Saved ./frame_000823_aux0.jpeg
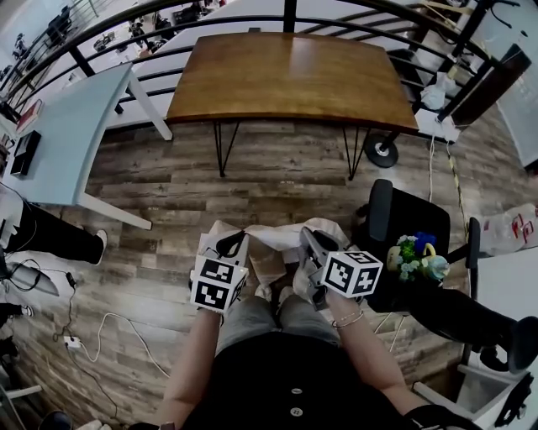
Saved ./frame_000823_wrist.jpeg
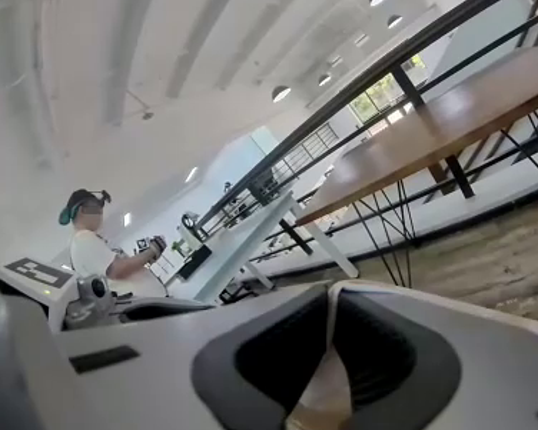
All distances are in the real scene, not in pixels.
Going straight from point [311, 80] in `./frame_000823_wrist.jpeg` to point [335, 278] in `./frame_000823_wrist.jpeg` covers 241.0 inches.
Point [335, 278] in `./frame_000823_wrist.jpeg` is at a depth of 62.1 inches.
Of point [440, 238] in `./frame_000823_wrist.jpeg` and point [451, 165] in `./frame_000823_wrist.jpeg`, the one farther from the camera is point [440, 238] in `./frame_000823_wrist.jpeg`.
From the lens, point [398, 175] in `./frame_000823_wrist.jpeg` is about 17.4 inches away.
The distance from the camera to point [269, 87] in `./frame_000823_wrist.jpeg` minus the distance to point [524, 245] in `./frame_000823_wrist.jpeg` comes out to 199.1 inches.
